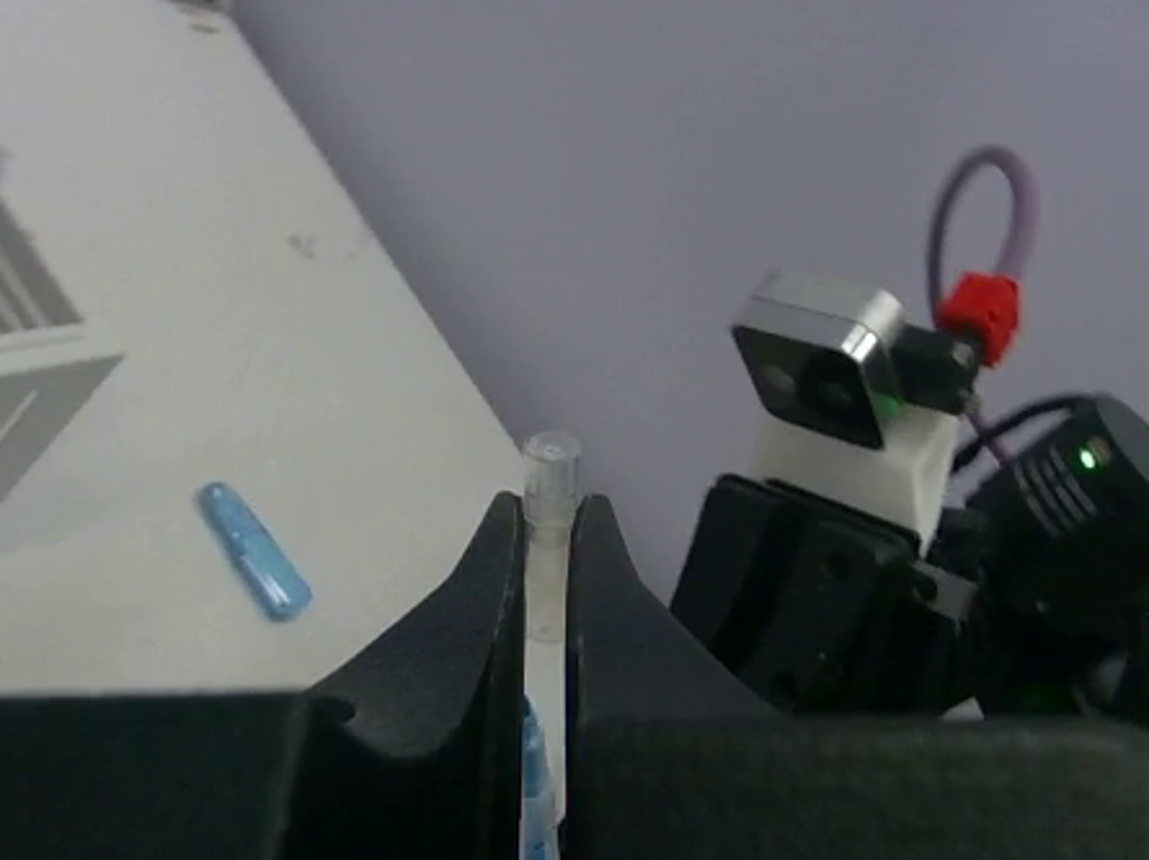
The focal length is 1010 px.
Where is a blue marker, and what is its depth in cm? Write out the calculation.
Pixel: (262, 564)
Opposite edges: (210, 484), (296, 613)
Span in the image = √((296 - 210)² + (613 - 484)²) = 155 px
Actual span ≈ 8.5 cm
Distance from the camera = focal length · actual span / span in the image = 1010 · 8.5 / 155 = 55.4 cm
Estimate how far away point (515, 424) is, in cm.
86.6
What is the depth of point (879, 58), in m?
0.708
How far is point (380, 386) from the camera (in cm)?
73.6
